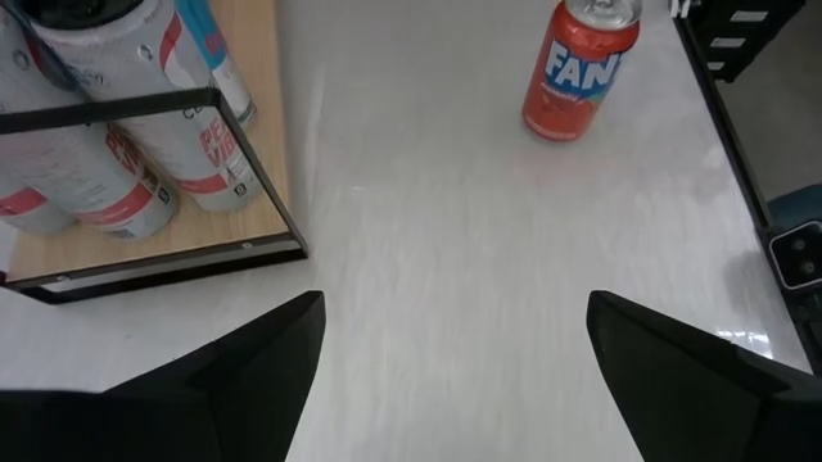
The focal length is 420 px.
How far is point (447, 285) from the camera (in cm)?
32.9
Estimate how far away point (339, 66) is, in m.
0.432
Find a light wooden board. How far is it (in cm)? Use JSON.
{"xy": [81, 248], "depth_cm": 29.0}
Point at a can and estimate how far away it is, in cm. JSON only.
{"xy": [592, 34], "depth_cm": 29.1}
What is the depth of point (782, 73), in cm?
145.5
